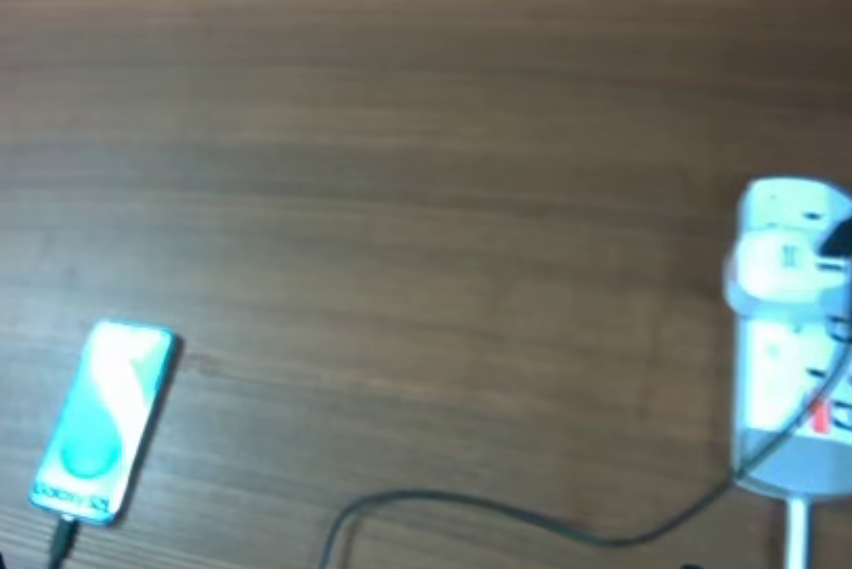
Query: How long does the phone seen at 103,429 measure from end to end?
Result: approx. 14 cm
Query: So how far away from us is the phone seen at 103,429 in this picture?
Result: approx. 49 cm
